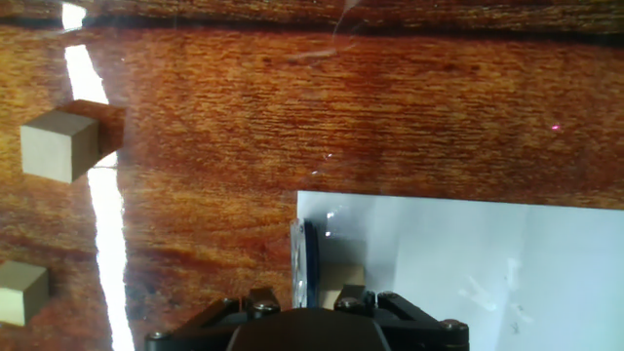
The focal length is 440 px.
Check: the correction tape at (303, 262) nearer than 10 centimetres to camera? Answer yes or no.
No
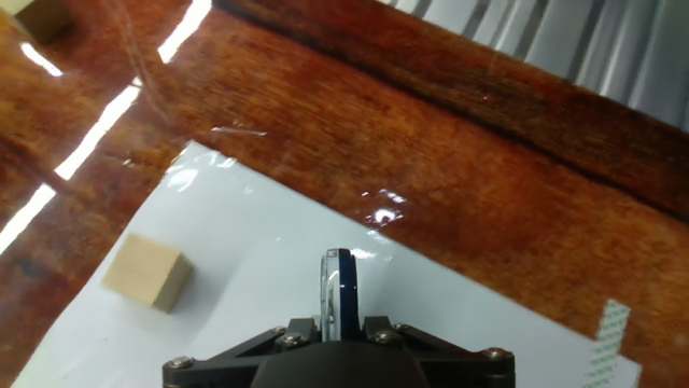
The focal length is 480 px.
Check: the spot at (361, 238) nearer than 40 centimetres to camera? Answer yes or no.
Yes
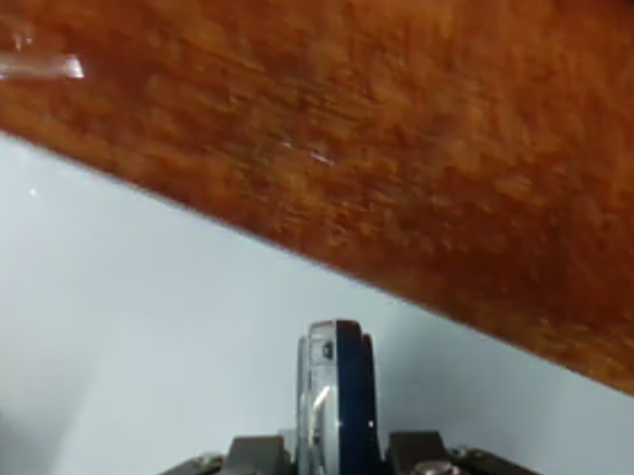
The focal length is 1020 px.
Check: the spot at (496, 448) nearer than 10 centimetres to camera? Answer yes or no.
No
